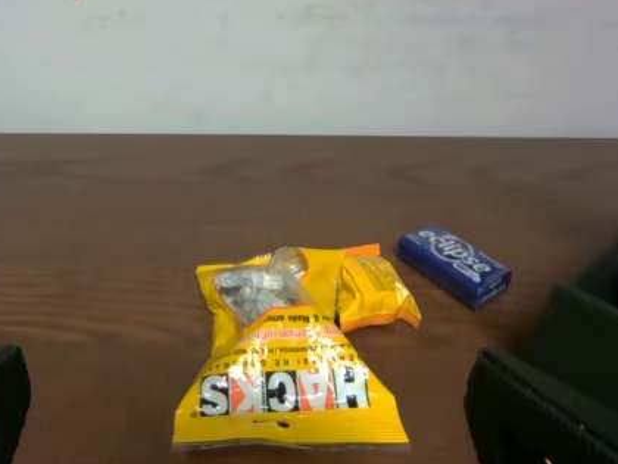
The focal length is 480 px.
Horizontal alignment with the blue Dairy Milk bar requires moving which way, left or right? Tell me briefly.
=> The answer is right.
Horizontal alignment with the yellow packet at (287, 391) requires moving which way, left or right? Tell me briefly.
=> The answer is right.
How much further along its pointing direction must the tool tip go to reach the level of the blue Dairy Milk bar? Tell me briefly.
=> That'd be 9.2 inches.
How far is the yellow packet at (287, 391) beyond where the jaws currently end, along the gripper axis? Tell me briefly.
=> About 4.2 inches, forward only.
